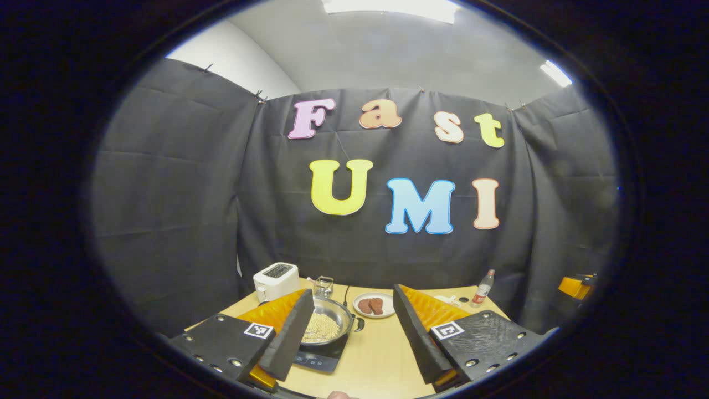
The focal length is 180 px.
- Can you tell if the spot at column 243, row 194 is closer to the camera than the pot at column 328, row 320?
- No
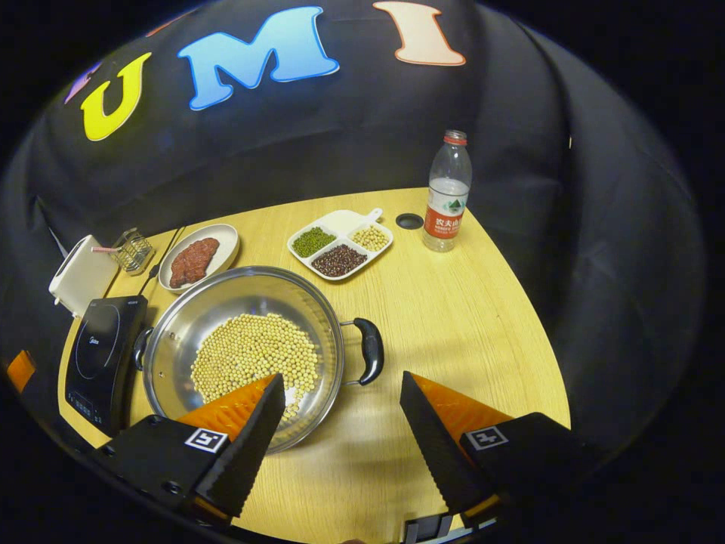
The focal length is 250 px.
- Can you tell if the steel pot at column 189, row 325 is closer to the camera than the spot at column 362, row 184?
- Yes
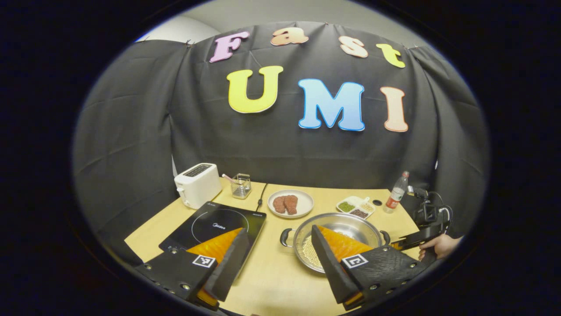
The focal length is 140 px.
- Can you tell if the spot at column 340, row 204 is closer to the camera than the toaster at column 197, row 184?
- No
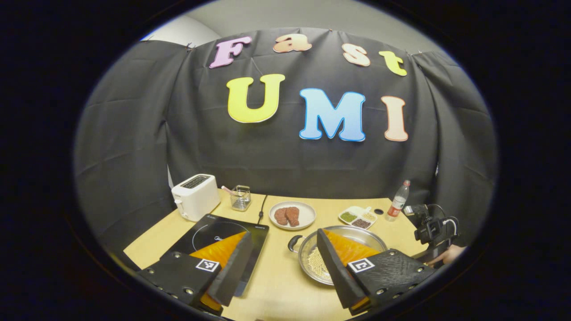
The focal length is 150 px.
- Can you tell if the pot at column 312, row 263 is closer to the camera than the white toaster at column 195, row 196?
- Yes
